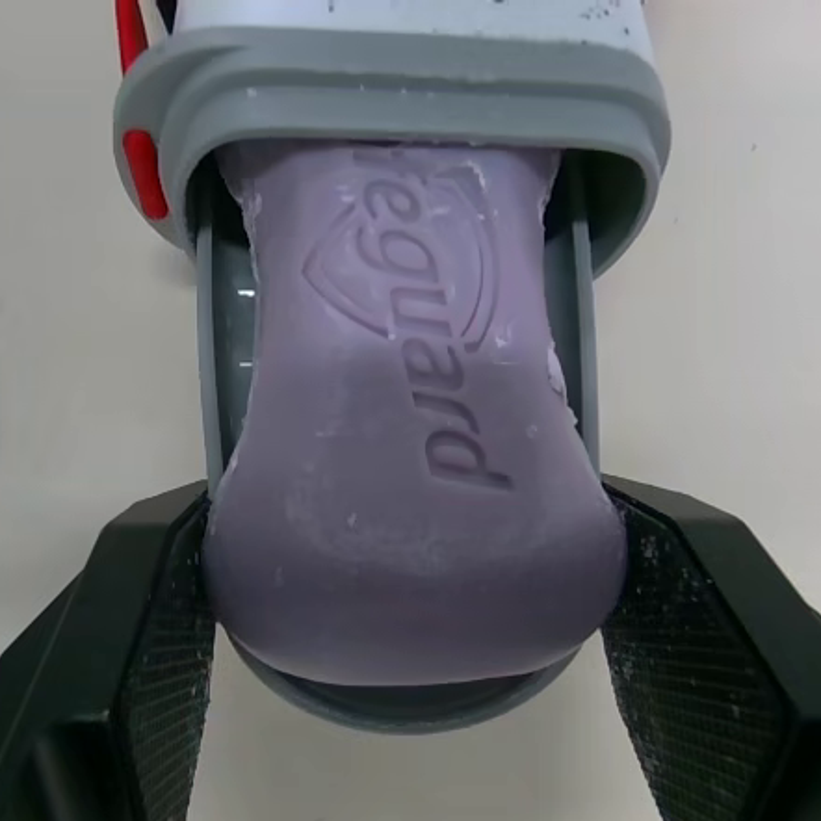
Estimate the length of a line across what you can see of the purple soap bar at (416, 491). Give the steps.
Real size ≈ 6.0 cm
Edge pixels: (411, 684), (427, 148)
Size in the image = √((427 - 411)² + (684 - 148)²) = 536 px
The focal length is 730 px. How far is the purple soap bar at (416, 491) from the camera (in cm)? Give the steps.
Depth = focal length · real size / size in the image = 730 · 6.0 / 536 = 8.2 cm
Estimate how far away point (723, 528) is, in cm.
7.5
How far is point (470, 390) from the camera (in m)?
0.08
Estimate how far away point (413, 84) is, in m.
0.08
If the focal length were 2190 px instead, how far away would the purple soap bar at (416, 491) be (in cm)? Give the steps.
Depth = focal length · real size / size in the image = 2190 · 6.0 / 536 = 24.5 cm
